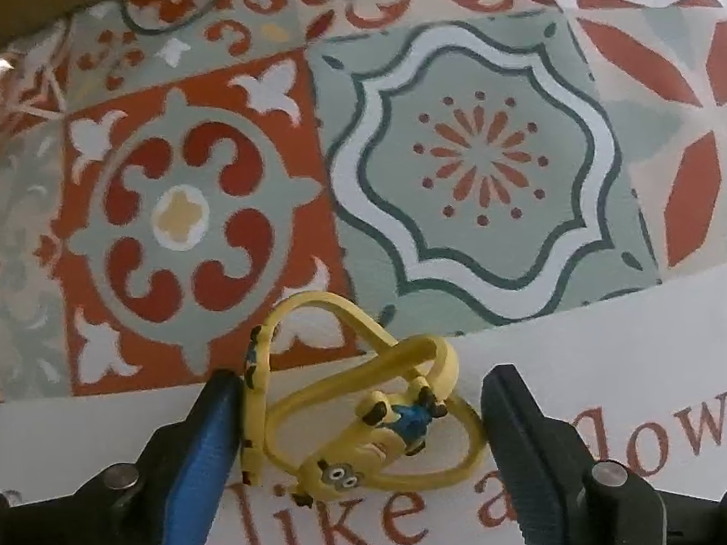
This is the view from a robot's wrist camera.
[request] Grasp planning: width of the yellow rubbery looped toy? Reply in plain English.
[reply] Roughly 4.8 cm.
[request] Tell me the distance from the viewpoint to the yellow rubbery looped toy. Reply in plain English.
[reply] I'd say 10.2 cm.
